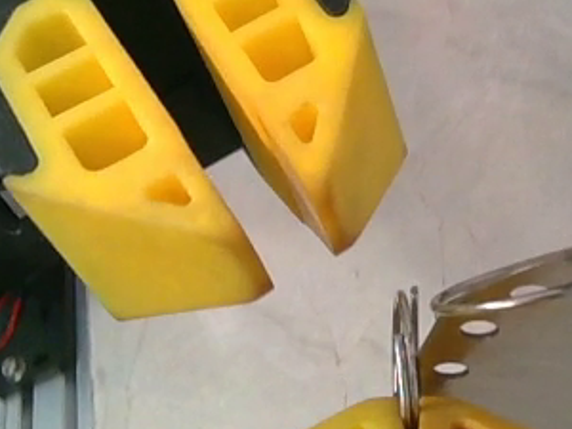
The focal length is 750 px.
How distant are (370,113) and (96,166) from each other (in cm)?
4.4

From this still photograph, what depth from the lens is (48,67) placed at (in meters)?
0.126

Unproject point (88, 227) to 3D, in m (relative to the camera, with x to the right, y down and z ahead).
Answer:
(-0.029, 0.002, 0.116)

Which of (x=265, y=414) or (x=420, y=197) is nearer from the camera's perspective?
(x=265, y=414)

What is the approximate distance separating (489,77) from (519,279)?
40.3cm

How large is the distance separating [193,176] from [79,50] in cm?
3.2

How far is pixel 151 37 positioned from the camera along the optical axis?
168 mm

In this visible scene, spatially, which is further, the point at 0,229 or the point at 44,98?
the point at 0,229

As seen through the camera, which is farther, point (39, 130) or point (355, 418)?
point (39, 130)

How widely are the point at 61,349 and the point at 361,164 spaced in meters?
0.417

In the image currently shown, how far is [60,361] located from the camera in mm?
494

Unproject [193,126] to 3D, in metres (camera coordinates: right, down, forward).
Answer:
(-0.021, -0.021, 0.181)

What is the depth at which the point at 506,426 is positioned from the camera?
0.080 meters

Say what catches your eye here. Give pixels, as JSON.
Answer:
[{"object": "keyring", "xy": [405, 347]}]

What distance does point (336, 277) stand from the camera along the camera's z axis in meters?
0.451

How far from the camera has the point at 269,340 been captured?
1.465 feet

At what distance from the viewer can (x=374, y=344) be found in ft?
1.366

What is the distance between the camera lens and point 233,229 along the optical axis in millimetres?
108
